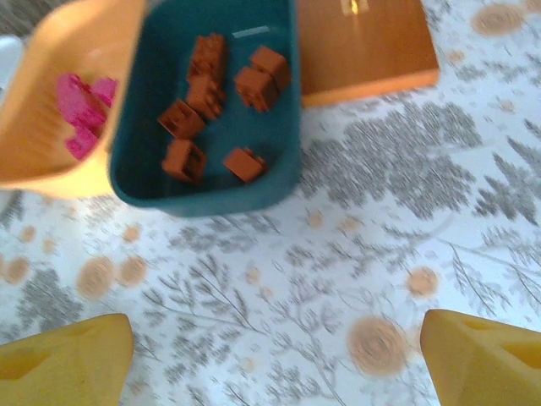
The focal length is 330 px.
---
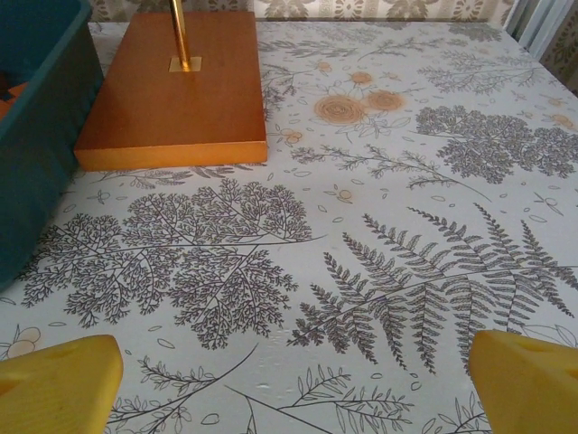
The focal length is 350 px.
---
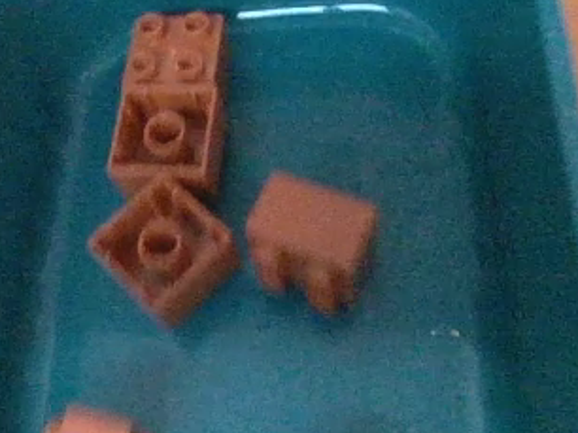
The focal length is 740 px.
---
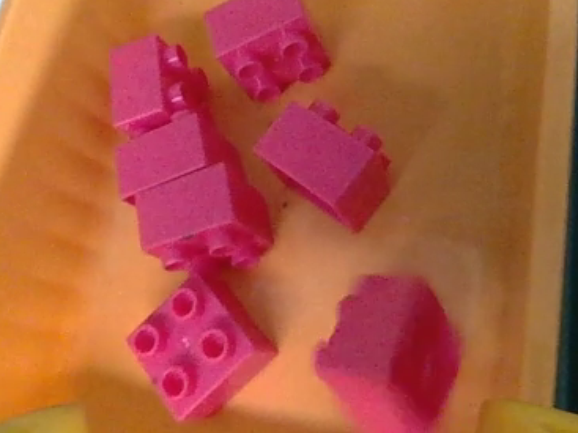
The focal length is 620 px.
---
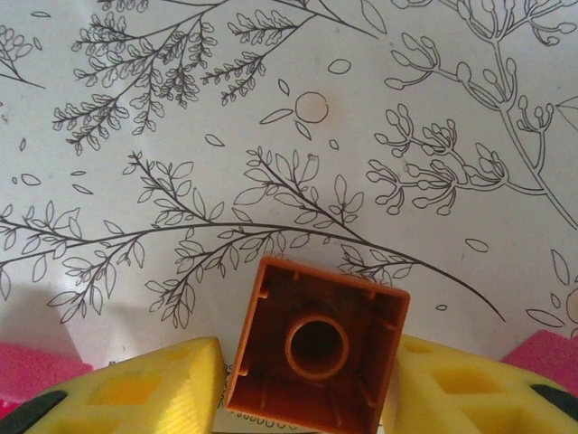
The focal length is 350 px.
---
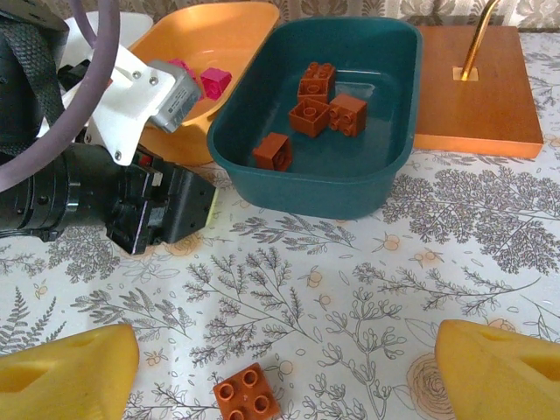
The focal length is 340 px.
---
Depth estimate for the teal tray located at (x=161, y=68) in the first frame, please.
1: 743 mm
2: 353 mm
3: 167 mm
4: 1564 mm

2: 353 mm

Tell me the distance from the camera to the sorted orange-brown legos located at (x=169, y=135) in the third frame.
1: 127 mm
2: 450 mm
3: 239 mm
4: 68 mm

3: 239 mm

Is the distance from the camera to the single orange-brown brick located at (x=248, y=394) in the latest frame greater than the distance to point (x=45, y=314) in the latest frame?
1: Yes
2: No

2: No

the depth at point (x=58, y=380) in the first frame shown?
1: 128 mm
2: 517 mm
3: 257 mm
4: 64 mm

4: 64 mm

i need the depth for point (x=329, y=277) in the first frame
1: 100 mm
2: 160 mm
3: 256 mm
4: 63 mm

3: 256 mm

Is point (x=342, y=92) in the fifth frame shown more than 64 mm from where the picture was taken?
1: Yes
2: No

1: Yes

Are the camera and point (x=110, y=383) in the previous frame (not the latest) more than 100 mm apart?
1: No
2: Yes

1: No

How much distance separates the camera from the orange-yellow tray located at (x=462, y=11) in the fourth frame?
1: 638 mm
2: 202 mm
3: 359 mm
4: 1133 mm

2: 202 mm

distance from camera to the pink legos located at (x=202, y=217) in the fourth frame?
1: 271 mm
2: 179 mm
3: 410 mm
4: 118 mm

2: 179 mm

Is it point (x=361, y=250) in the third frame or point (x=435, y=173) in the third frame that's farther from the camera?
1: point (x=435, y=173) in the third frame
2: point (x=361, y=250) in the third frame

1: point (x=435, y=173) in the third frame

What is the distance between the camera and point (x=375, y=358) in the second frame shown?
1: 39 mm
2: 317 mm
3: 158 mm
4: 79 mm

3: 158 mm

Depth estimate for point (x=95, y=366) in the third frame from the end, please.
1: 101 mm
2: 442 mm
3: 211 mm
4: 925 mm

3: 211 mm

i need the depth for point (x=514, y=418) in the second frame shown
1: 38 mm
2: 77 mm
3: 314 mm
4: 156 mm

2: 77 mm

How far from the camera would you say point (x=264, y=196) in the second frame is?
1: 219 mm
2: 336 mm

1: 219 mm

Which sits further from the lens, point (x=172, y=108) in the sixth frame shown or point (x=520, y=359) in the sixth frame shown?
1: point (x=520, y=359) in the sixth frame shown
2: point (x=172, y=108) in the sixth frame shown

2: point (x=172, y=108) in the sixth frame shown

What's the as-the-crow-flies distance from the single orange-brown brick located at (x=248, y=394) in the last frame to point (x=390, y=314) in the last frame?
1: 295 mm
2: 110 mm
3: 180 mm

2: 110 mm

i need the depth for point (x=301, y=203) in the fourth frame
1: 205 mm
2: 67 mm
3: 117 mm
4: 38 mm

1: 205 mm

